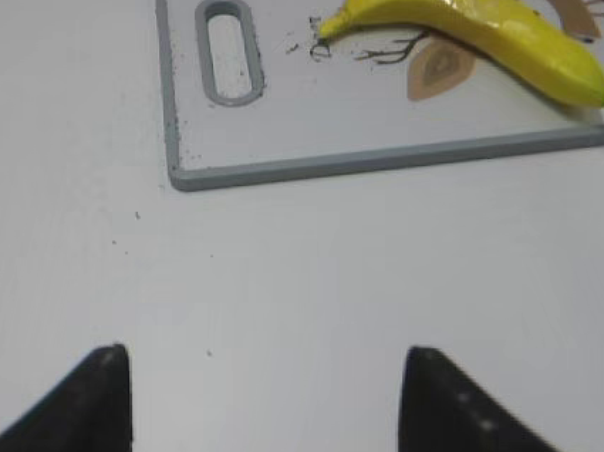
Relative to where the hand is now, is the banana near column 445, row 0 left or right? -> It's right for the banana near column 445, row 0.
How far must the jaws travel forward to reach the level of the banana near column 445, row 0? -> I'd say 14.8 in.
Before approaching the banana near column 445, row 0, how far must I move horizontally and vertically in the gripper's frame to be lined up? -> Move 4.8 in to the right and 1.7 in up.
